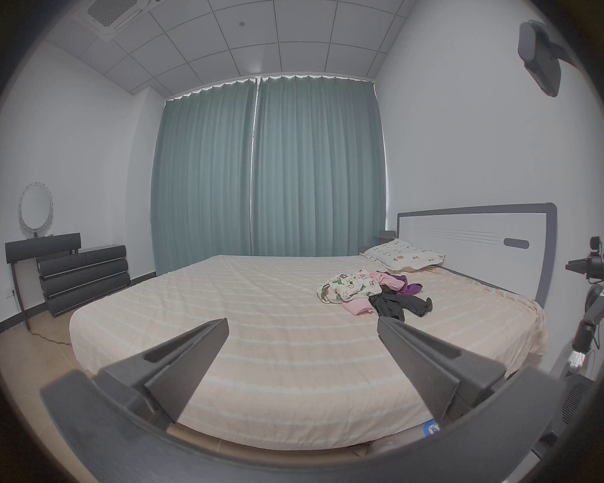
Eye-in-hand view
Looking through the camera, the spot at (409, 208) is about 143cm away.
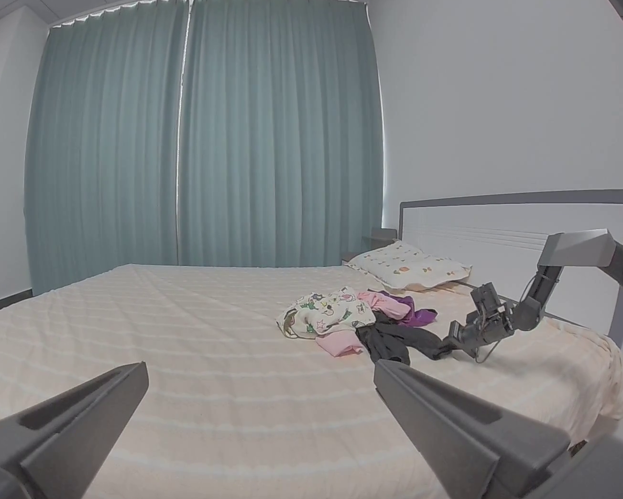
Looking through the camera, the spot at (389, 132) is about 193cm away.
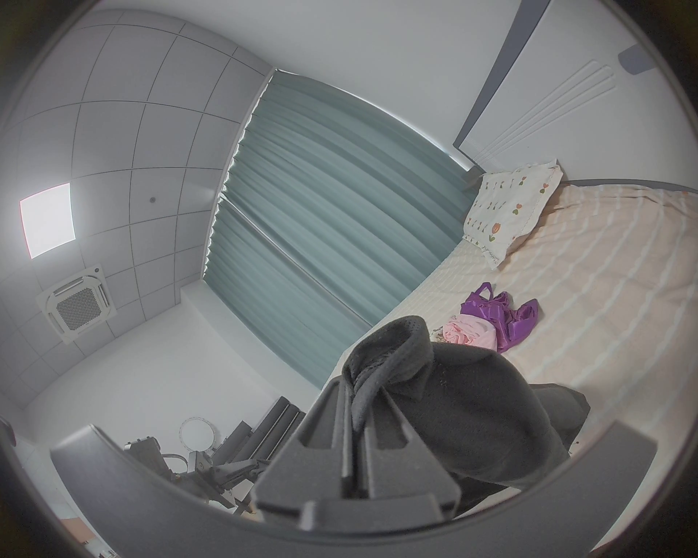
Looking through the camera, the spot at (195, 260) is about 247cm away.
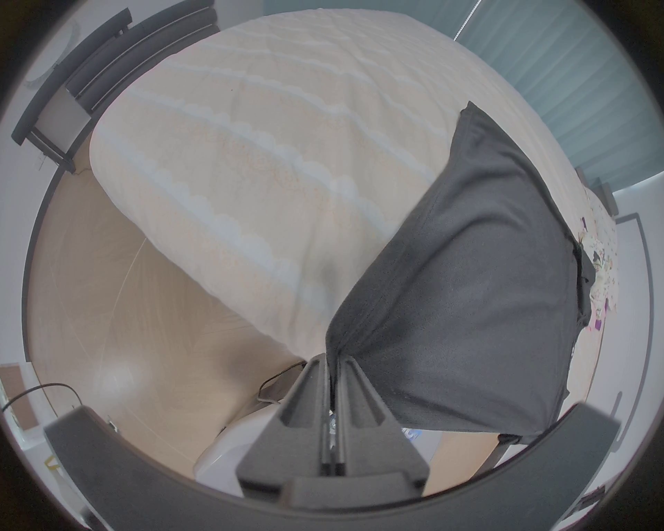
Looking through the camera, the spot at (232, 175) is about 12cm away.
